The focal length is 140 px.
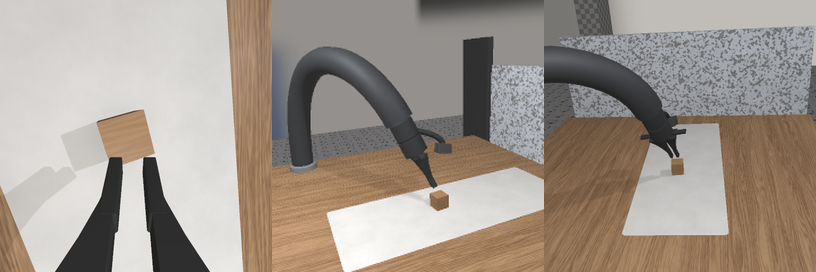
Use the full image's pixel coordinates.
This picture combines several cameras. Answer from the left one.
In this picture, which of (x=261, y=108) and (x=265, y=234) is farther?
(x=265, y=234)

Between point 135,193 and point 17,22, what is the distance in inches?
6.63

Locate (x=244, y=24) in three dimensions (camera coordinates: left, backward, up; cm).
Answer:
(-11.0, -14.4, 11.4)

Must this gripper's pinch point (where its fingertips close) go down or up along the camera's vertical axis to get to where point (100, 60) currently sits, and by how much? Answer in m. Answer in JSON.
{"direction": "up", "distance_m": 0.080}

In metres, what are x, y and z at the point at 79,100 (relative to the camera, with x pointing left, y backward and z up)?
(0.047, -0.119, 0.030)

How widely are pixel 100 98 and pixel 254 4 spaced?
184 millimetres

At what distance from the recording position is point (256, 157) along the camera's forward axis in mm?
173

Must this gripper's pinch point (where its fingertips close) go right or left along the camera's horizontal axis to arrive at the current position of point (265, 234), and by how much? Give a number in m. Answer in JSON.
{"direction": "right", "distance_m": 0.183}

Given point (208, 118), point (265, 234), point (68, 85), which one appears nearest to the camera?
point (68, 85)

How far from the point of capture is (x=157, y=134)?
13.9 centimetres

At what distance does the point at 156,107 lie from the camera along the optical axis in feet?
0.443

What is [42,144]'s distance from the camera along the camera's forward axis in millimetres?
117

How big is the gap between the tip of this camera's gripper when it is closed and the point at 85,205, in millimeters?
86

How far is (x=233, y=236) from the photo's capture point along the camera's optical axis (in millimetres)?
183

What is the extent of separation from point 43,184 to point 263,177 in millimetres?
251

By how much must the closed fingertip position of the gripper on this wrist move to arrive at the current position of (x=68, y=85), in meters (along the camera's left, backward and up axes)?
(0.053, -0.037, 0.057)

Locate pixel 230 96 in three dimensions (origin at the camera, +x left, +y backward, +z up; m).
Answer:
(-0.101, -0.152, 0.043)

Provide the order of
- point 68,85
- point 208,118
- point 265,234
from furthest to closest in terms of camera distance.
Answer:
point 265,234 → point 208,118 → point 68,85

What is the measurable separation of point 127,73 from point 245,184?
0.628ft

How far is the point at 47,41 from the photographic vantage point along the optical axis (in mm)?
108

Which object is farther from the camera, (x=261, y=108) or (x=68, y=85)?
(x=261, y=108)

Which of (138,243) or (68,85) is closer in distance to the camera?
(68,85)

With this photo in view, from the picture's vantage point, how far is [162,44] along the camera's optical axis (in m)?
0.128

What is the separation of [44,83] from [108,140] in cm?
7.1

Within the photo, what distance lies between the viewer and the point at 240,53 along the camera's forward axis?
148mm

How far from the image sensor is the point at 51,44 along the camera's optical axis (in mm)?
109

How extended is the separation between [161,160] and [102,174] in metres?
0.060
